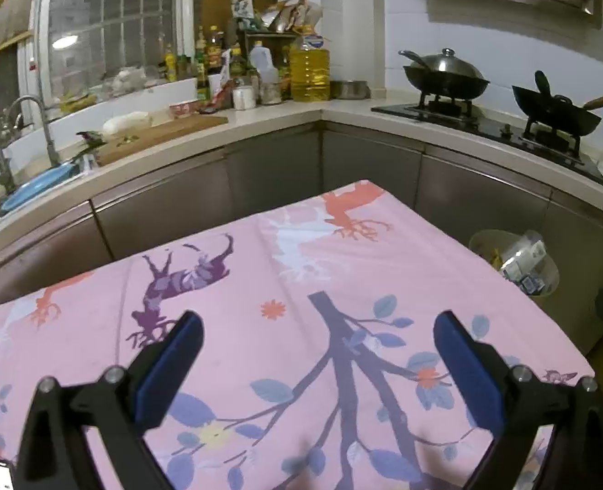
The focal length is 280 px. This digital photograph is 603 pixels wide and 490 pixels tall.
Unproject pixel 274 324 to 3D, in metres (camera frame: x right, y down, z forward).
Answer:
(-0.033, 0.095, 0.333)

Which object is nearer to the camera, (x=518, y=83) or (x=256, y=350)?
(x=256, y=350)

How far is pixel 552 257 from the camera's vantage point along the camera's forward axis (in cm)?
50.8

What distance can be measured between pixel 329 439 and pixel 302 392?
59 mm

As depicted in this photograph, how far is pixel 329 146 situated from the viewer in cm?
93.8

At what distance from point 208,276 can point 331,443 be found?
28.7 cm

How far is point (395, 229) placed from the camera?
47.3 cm

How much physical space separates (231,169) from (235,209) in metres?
0.124

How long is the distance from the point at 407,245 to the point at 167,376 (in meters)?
0.424

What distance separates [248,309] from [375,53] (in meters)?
1.247

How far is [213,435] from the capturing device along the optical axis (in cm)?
22.2

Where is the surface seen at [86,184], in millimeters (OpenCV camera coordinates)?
(-471, -128, 474)

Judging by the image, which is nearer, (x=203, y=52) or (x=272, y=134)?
(x=272, y=134)

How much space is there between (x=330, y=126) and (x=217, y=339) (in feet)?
2.608

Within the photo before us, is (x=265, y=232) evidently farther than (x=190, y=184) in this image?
No

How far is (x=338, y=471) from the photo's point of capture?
194 mm

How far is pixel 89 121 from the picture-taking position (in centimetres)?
75.0

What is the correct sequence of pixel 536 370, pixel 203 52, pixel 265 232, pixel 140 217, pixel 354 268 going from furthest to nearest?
pixel 203 52 → pixel 140 217 → pixel 265 232 → pixel 354 268 → pixel 536 370

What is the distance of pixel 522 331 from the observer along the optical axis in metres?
0.280

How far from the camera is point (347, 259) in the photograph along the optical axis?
0.422 m

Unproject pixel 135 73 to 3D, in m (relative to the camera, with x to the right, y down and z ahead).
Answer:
(-0.670, -0.670, 0.825)

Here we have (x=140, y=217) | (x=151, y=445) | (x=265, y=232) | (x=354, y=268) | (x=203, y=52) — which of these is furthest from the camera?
(x=203, y=52)

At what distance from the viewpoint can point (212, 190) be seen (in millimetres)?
735
